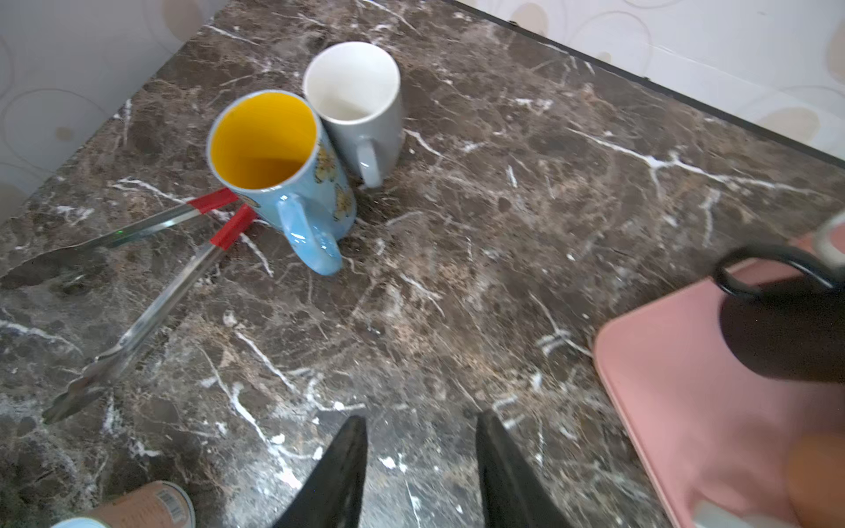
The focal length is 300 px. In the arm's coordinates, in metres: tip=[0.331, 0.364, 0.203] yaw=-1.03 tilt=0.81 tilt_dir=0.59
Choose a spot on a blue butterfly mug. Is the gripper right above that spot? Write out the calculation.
Blue butterfly mug: pixel (271, 156)
Going straight down, the gripper lands at: (429, 392)
Gap right in the picture: about -0.136 m
Gap up in the picture: about 0.187 m
Picture right, in the arm's axes = (cos(yaw), sin(yaw)) = (cos(-1.03), sin(-1.03)) = (0.515, -0.857)
Picture up, in the arm's axes = (-sin(yaw), cos(yaw)) = (0.857, 0.515)
Move = gap right * picture right + gap up * picture up = -0.136 * (0.515, -0.857) + 0.187 * (0.857, 0.515) = (0.090, 0.213) m
Target = tip + move = (0.331, 0.364) + (0.090, 0.213) = (0.421, 0.577) m
Length of the move = sqrt(0.090^2 + 0.213^2) = 0.231 m
Lined up (within 0.02 m)? 0.231 >= 0.02, so no
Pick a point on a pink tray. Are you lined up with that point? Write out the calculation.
Pink tray: pixel (714, 422)
Going straight down, the gripper lands at: (429, 392)
Gap right in the picture: about 0.247 m
Gap up in the picture: about -0.025 m
Picture right, in the arm's axes = (cos(yaw), sin(yaw)) = (cos(-1.03), sin(-1.03)) = (0.515, -0.857)
Picture up, in the arm's axes = (-sin(yaw), cos(yaw)) = (0.857, 0.515)
Move = gap right * picture right + gap up * picture up = 0.247 * (0.515, -0.857) + (-0.025) * (0.857, 0.515) = (0.106, -0.225) m
Target = tip + move = (0.331, 0.364) + (0.106, -0.225) = (0.437, 0.139) m
Length of the move = sqrt(0.106^2 + (-0.225)^2) = 0.249 m
Lined up (within 0.02 m)? 0.249 >= 0.02, so no
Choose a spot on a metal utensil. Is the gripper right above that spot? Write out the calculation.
Metal utensil: pixel (104, 371)
Going straight down, the gripper lands at: (429, 392)
Gap right in the picture: about -0.293 m
Gap up in the picture: about 0.019 m
Picture right, in the arm's axes = (cos(yaw), sin(yaw)) = (cos(-1.03), sin(-1.03)) = (0.515, -0.857)
Picture up, in the arm's axes = (-sin(yaw), cos(yaw)) = (0.857, 0.515)
Move = gap right * picture right + gap up * picture up = -0.293 * (0.515, -0.857) + 0.019 * (0.857, 0.515) = (-0.135, 0.261) m
Target = tip + move = (0.331, 0.364) + (-0.135, 0.261) = (0.196, 0.625) m
Length of the move = sqrt((-0.135)^2 + 0.261^2) = 0.294 m
Lined up (within 0.02 m)? 0.294 >= 0.02, so no
